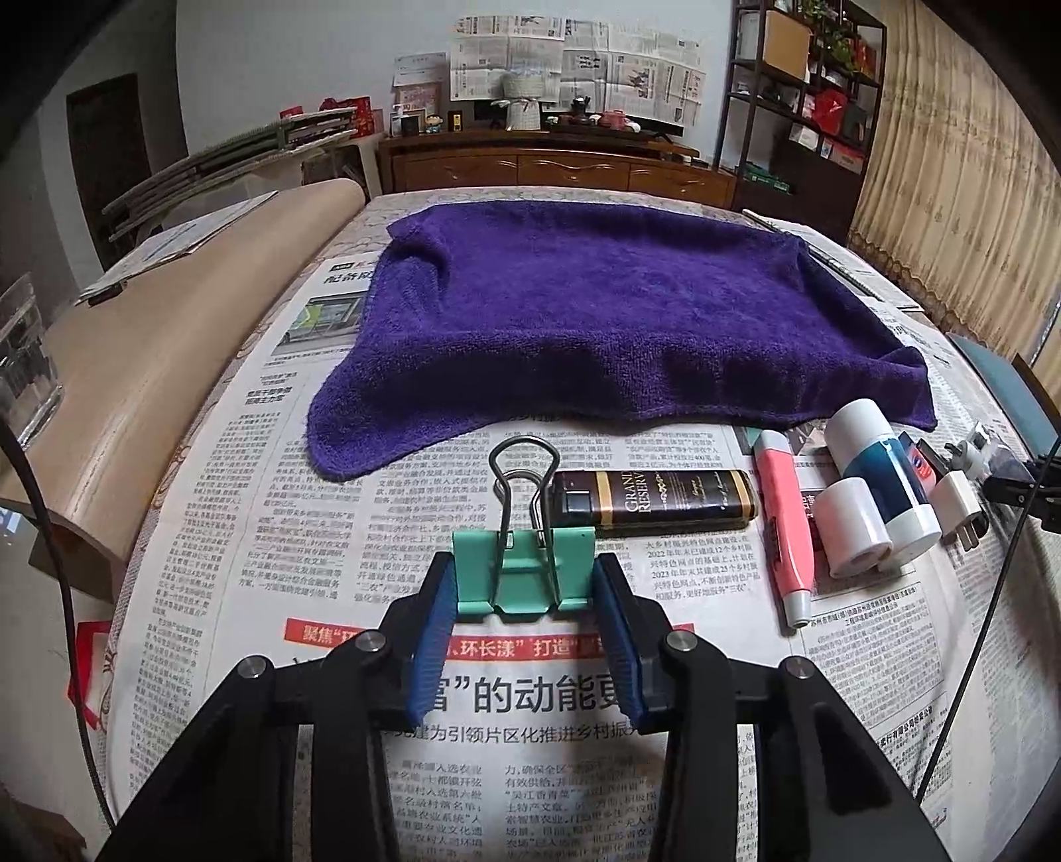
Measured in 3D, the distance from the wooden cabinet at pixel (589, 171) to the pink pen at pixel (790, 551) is 210cm.
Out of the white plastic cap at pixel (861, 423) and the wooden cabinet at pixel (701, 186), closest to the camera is the white plastic cap.
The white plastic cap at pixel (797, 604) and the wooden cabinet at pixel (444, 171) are 212cm apart.
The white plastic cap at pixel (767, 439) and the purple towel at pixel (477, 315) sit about 16cm from each other.
